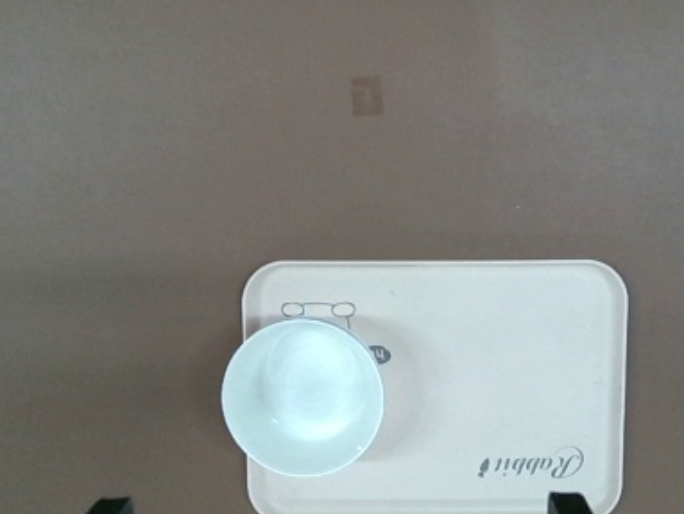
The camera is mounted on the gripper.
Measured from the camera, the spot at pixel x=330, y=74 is 54.2cm away.
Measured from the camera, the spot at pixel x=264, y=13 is 54.1cm away.
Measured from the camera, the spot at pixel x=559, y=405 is 55.6cm away.
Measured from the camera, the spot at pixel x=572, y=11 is 52.2cm away.
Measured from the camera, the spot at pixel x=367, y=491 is 57.6cm away.
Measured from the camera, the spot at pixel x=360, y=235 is 55.5cm away.
